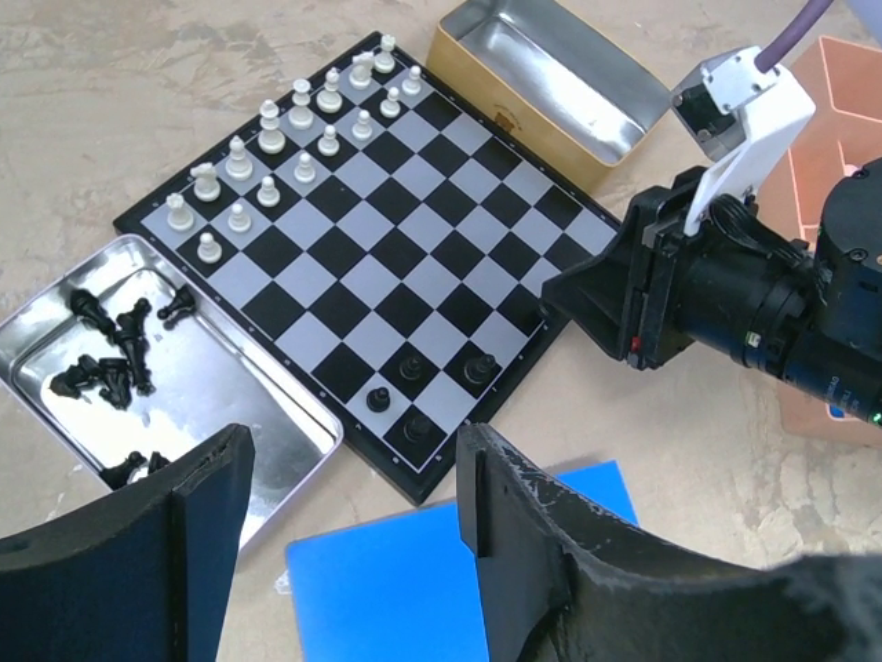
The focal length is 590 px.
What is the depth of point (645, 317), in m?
0.308
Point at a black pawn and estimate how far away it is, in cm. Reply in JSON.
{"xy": [378, 399], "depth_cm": 38.7}
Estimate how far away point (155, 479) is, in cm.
10.2
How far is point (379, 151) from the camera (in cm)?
46.2
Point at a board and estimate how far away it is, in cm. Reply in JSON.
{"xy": [386, 272], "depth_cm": 42.4}
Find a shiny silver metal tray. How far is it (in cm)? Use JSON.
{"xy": [549, 54], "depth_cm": 55.0}
